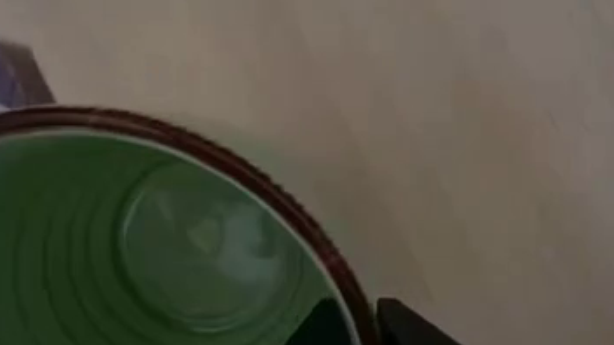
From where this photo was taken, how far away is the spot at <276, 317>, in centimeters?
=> 15.3 centimeters, roughly.
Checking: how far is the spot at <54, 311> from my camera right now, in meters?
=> It's about 0.136 meters away.
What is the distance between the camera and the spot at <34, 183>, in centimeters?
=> Its depth is about 12.1 centimeters.
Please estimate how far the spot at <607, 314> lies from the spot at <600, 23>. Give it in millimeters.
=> It comes to 80 millimeters.
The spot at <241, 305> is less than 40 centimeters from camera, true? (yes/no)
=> yes
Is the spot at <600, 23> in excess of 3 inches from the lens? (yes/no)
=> yes
